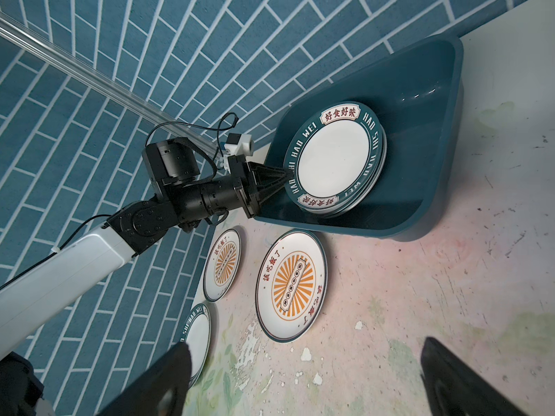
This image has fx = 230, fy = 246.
**Question:** Can you tell me whether the dark teal plastic bin at <410, 87> is within 60 cm of the gripper's fingertips in a straight line?
**Answer:** yes

**Question:** Which way along the left-right axis of the frame is the hand from the green-rimmed plate at <336, 148>?
**Answer:** left

